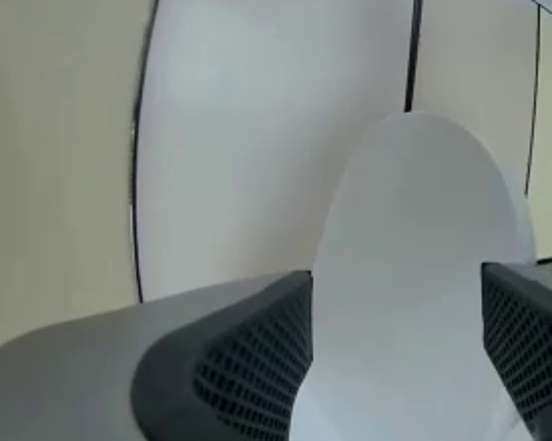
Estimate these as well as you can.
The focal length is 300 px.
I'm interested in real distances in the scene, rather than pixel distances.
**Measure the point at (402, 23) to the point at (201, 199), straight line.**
90.1 cm

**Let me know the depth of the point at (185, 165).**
87.6 cm

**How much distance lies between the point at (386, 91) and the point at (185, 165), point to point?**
68.9 cm

